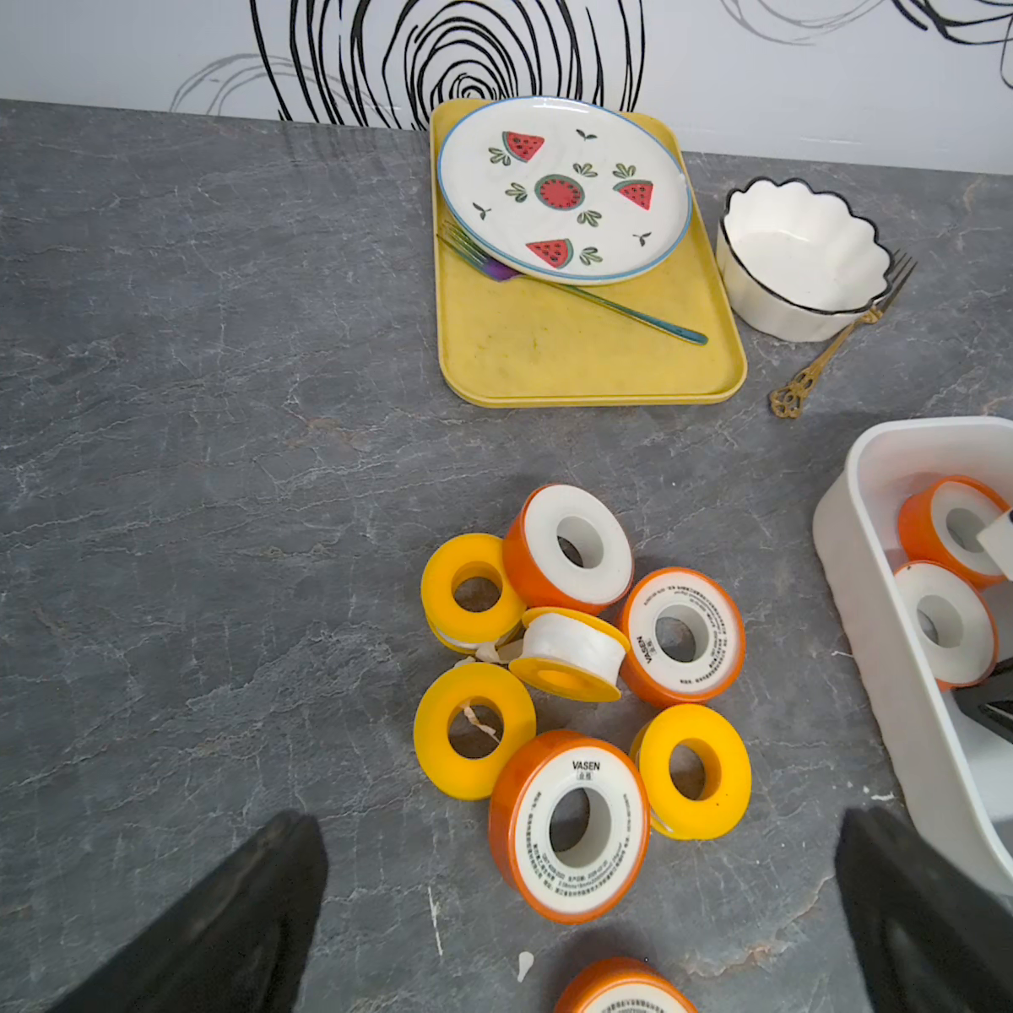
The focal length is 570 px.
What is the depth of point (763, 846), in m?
0.294
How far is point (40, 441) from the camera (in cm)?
32.4
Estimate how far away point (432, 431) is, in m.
0.367
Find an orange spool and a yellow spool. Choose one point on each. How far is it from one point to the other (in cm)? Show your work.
Orange spool: pixel (569, 884), depth ≈ 24.6 cm
Yellow spool: pixel (473, 684), depth ≈ 28.2 cm
Offset in the image plane ≈ 8.6 cm
Depth offset = 28.2 − 24.6 = 3.6 cm
Straight-line distance = √(offset in the image plane² + depth offset²) = √(8.6² + 3.6²) = 9.3 cm
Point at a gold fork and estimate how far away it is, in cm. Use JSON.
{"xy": [788, 395], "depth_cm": 42.4}
